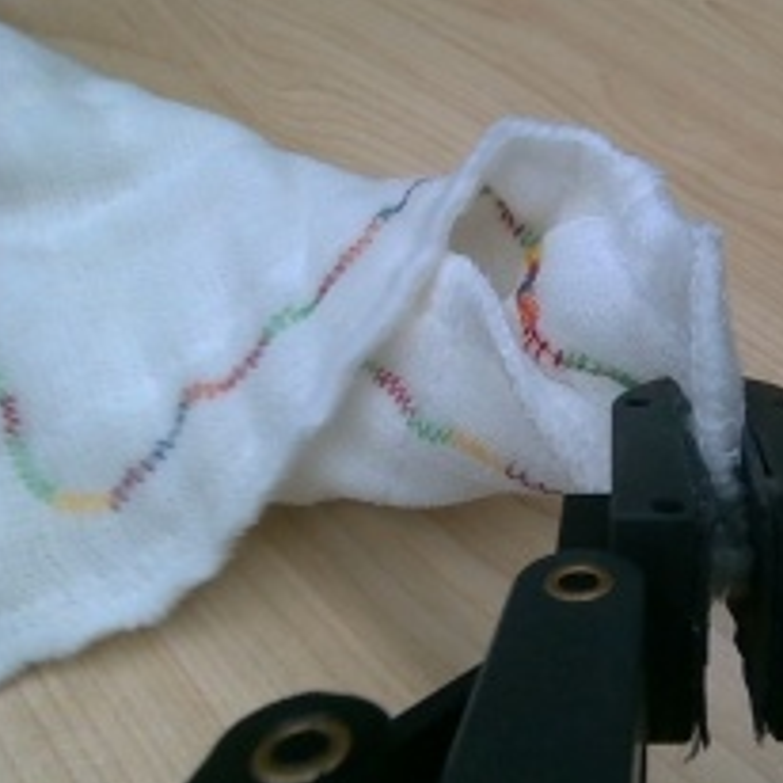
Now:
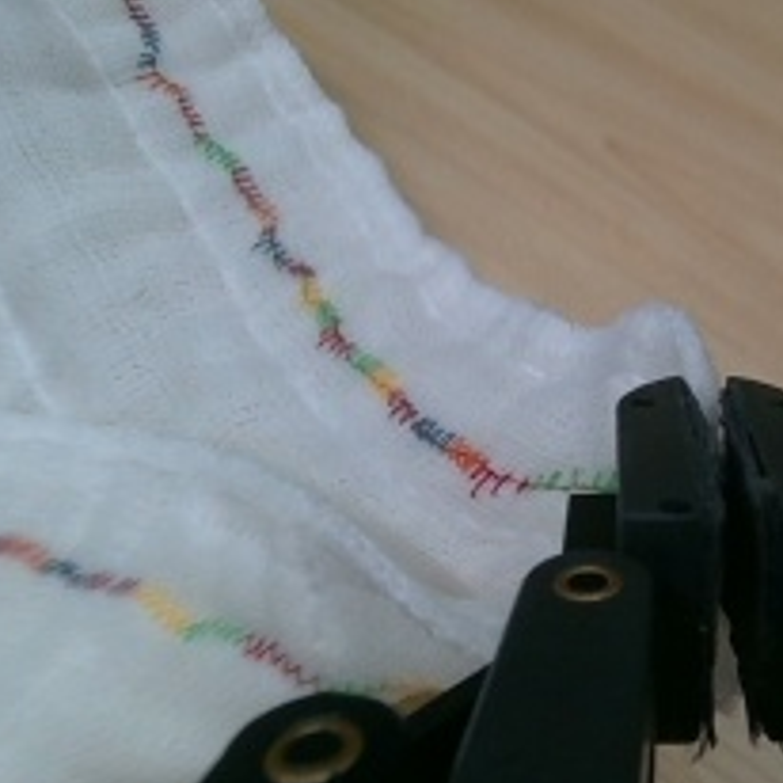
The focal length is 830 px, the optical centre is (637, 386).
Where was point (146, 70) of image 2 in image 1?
out of view
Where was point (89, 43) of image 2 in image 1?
out of view
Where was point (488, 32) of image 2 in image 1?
out of view
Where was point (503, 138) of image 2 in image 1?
out of view
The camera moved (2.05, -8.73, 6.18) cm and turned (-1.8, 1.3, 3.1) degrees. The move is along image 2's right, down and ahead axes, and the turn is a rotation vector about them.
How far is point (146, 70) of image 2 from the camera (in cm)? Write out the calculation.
Same point in image 1: out of view, so can't triangulate
Estimated depth ≈ 20.2 cm
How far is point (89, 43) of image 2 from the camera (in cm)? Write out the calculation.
Same point in image 1: out of view, so can't triangulate
Estimated depth ≈ 20.1 cm
